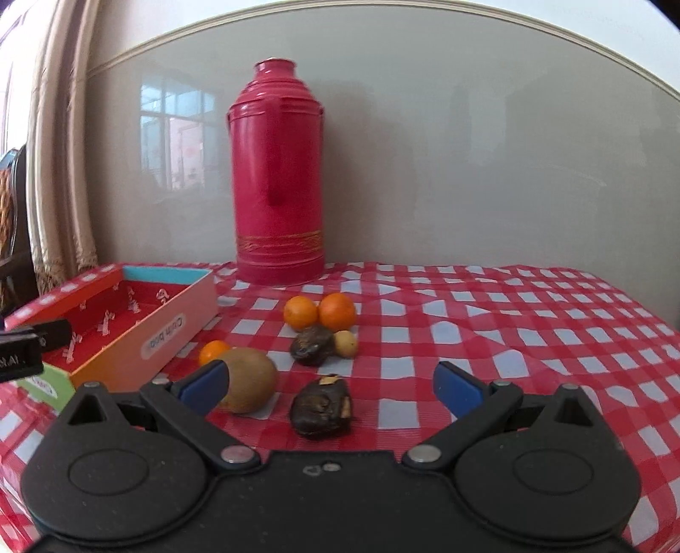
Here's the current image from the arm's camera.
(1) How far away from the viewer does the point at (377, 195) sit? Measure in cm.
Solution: 51.8 centimetres.
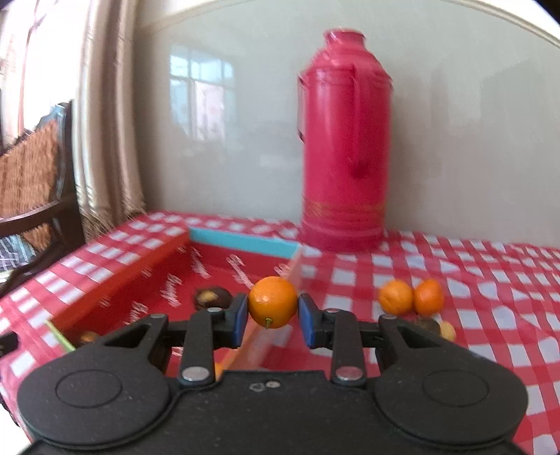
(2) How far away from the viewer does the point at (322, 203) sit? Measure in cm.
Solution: 35.9 centimetres.
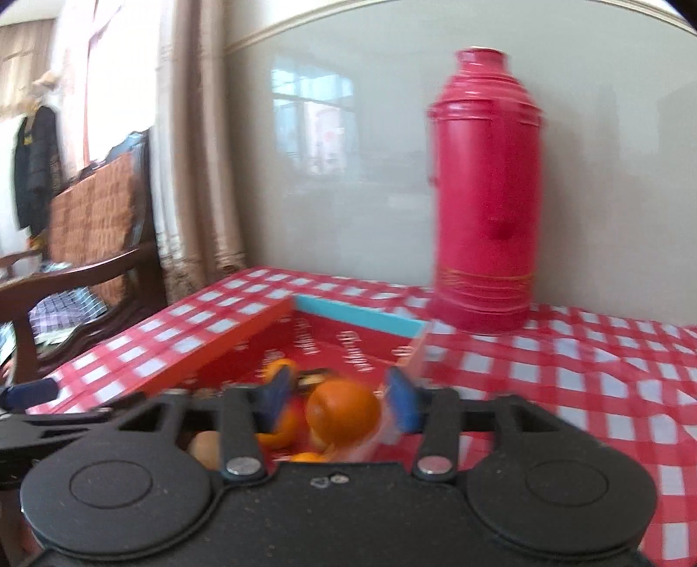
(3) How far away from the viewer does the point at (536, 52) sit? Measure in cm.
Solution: 29.8 centimetres.
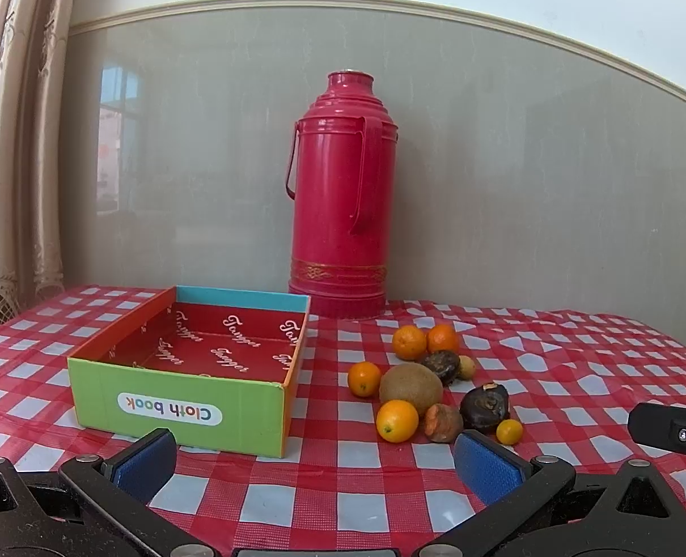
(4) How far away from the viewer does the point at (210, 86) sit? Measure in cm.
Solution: 62.2 centimetres.
